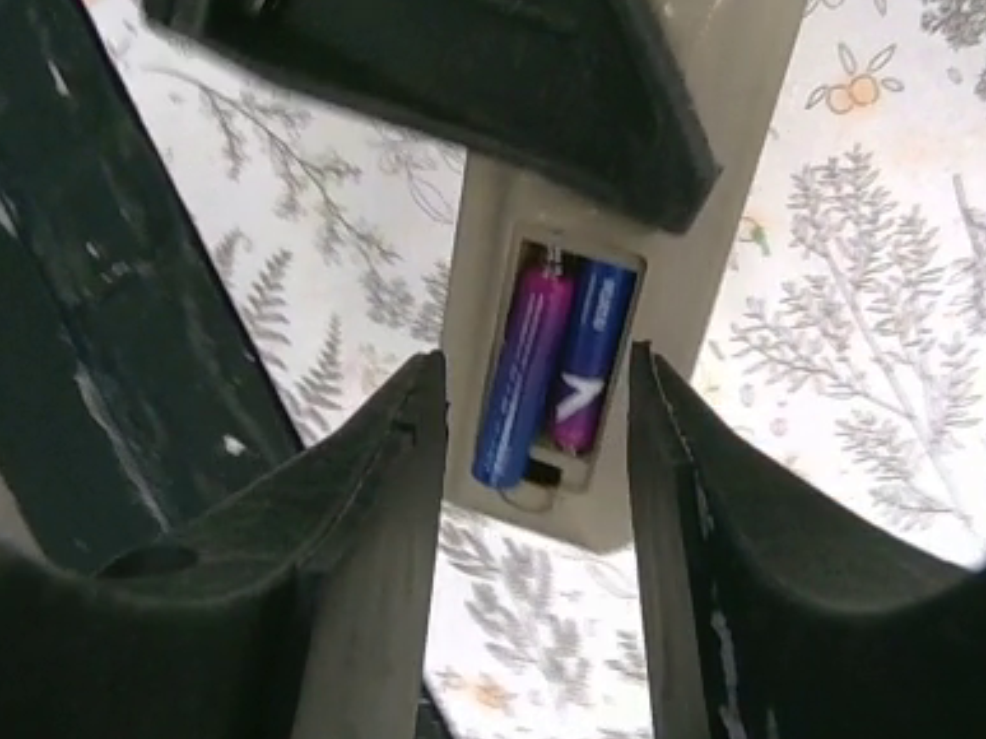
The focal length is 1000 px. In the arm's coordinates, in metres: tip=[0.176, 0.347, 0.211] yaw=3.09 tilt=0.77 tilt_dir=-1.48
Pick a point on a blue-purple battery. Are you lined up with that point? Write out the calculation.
Blue-purple battery: at (605, 284)
Spot straight below the gripper: (562, 330)
Error right in the image: about 0.008 m
Error up in the image: about 0.009 m
Image right, in the arm's axes = (cos(yaw), sin(yaw)) = (cos(3.09), sin(3.09)) = (-0.999, 0.052)
Image up, in the arm's axes = (-sin(yaw), cos(yaw)) = (-0.052, -0.999)
Move = error right * image right + error up * image up = 0.008 * (-0.999, 0.052) + 0.009 * (-0.052, -0.999) = (-0.008, -0.009) m
New position = tip + move = (0.176, 0.347) + (-0.008, -0.009) = (0.168, 0.338) m
Length of the move = sqrt((-0.008)^2 + (-0.009)^2) = 0.012 m
Lined up (within 0.02 m)? 0.012 < 0.02, so yes
